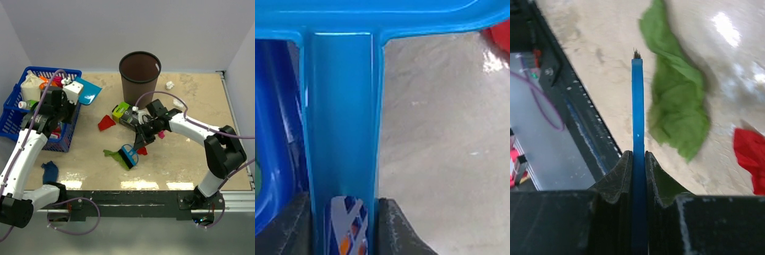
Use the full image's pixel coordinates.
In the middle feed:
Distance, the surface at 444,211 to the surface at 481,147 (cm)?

5.5 centimetres

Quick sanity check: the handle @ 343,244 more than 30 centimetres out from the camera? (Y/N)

N

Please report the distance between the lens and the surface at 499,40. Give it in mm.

339 millimetres

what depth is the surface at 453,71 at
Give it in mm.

360 millimetres

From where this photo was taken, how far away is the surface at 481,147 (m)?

0.357 metres

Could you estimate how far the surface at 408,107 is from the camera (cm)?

36.6 centimetres

